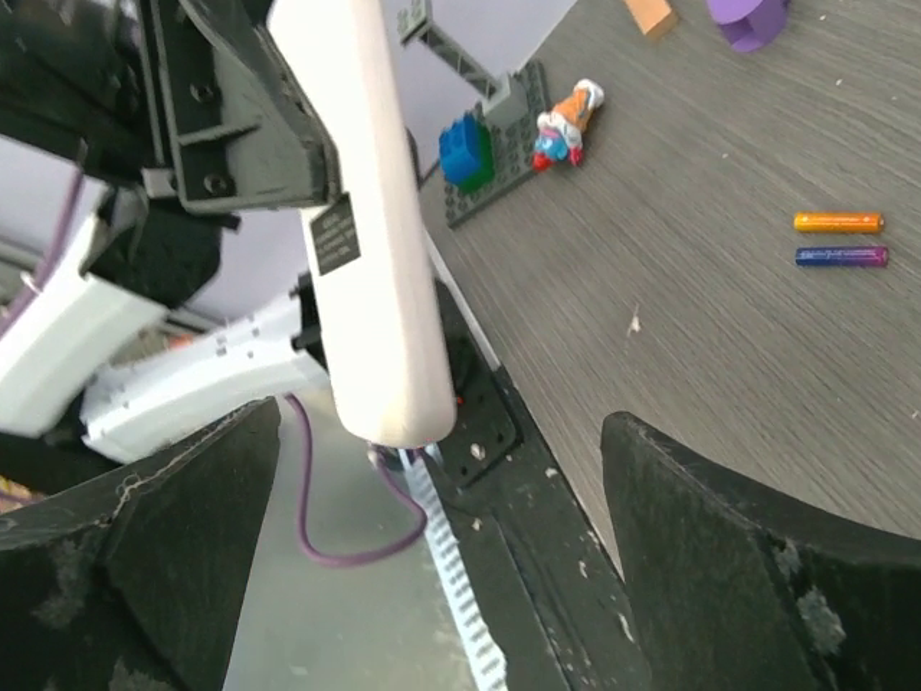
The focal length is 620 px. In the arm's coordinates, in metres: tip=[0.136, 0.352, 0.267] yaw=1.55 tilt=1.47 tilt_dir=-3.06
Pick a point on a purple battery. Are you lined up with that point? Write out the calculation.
Purple battery: pixel (867, 258)
Spot straight below the gripper: (804, 572)
Gap right in the image ≈ 0.076 m
Gap up in the image ≈ 0.145 m
Image right, in the arm's axes = (cos(yaw), sin(yaw)) = (cos(1.55), sin(1.55)) = (0.021, 1.000)
Image up, in the arm's axes = (-sin(yaw), cos(yaw)) = (-1.000, 0.021)
Move = gap right · image right + gap up · image up = 0.076 · (0.021, 1.000) + 0.145 · (-1.000, 0.021) = (-0.143, 0.079) m
New position = tip + move = (0.136, 0.352) + (-0.143, 0.079) = (-0.007, 0.431) m
Distance to move = √((-0.143)² + 0.079²) = 0.163 m
Lined up (within 0.02 m)? 0.163 ≥ 0.02, so no
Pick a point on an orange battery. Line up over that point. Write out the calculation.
Orange battery: pixel (812, 222)
Spot straight below the gripper: (804, 572)
Gap right in the image ≈ 0.059 m
Gap up in the image ≈ 0.178 m
Image right, in the arm's axes = (cos(yaw), sin(yaw)) = (cos(1.55), sin(1.55)) = (0.021, 1.000)
Image up, in the arm's axes = (-sin(yaw), cos(yaw)) = (-1.000, 0.021)
Move = gap right · image right + gap up · image up = 0.059 · (0.021, 1.000) + 0.178 · (-1.000, 0.021) = (-0.177, 0.063) m
New position = tip + move = (0.136, 0.352) + (-0.177, 0.063) = (-0.041, 0.415) m
Distance to move = √((-0.177)² + 0.063²) = 0.188 m
Lined up before the move (within 0.02 m)? 0.188 ≥ 0.02, so no
